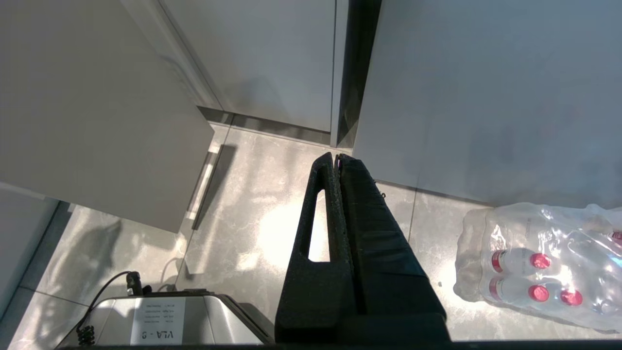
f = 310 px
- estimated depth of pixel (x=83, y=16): 39.4 cm
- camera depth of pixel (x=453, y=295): 75.5 cm
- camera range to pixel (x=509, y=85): 38.0 cm
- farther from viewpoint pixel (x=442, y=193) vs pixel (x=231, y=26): Pixel (x=442, y=193)
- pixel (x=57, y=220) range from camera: 83.1 cm
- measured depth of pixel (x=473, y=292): 74.4 cm
